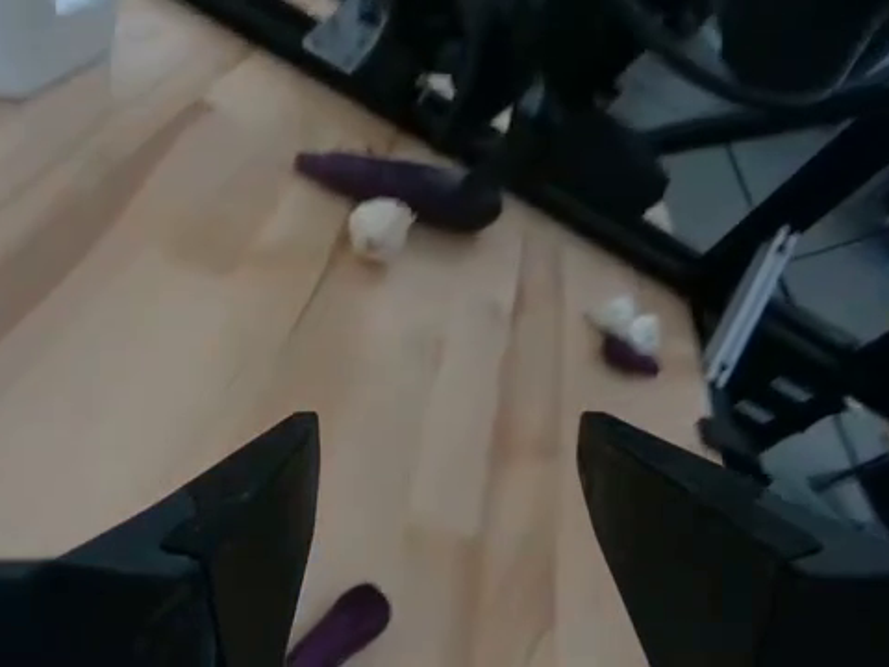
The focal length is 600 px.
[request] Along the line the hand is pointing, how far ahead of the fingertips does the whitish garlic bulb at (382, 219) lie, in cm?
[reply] That'd be 30.0 cm.
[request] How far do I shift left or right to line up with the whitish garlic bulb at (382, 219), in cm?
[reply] It's 2.4 cm left.
